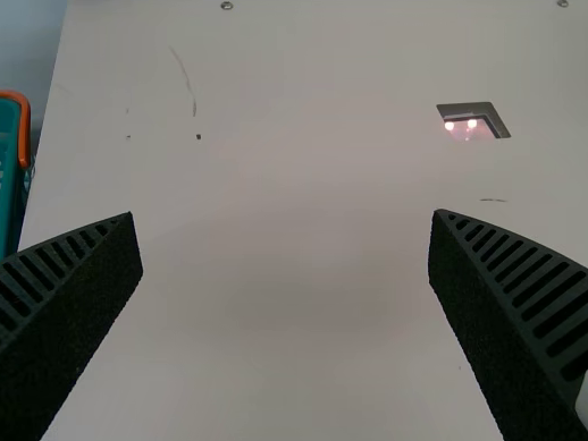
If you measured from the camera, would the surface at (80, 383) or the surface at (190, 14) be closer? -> the surface at (80, 383)
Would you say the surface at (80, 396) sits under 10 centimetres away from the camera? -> no
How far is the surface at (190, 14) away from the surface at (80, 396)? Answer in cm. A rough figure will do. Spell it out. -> forty centimetres
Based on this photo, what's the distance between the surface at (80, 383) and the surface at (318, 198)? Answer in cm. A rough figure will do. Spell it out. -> twenty-one centimetres
